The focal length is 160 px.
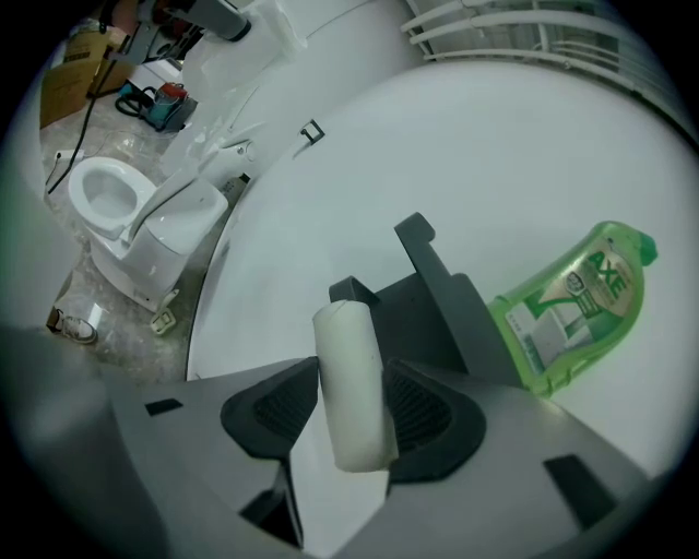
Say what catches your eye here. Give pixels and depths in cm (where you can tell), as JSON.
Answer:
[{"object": "holder", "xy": [437, 307]}, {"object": "old roll", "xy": [350, 383], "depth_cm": 8.7}]

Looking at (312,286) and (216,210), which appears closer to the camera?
(312,286)

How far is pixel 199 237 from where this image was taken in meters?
0.413

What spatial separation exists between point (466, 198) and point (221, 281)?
2.719 feet

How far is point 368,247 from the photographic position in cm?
24.1

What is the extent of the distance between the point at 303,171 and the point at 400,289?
0.645m

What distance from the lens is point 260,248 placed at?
472mm

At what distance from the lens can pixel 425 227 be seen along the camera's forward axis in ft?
0.323

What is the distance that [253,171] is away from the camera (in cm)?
124.3

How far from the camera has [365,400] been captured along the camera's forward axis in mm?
82

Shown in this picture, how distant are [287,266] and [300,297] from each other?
0.318 ft

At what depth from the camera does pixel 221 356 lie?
0.363 m

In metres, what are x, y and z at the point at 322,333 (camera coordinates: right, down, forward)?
(-0.018, 0.037, 0.103)

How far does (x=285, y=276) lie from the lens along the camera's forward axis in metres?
0.327

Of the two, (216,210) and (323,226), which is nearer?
(323,226)

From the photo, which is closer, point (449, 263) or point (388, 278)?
point (449, 263)

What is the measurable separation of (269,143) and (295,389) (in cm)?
166.5

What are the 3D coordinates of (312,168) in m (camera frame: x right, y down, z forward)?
(-0.141, -0.403, 0.543)
